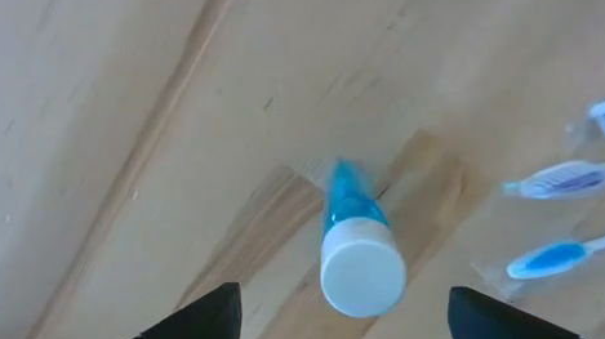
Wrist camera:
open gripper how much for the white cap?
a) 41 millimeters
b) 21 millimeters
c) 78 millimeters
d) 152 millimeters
b)
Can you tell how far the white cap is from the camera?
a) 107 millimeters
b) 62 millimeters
a)
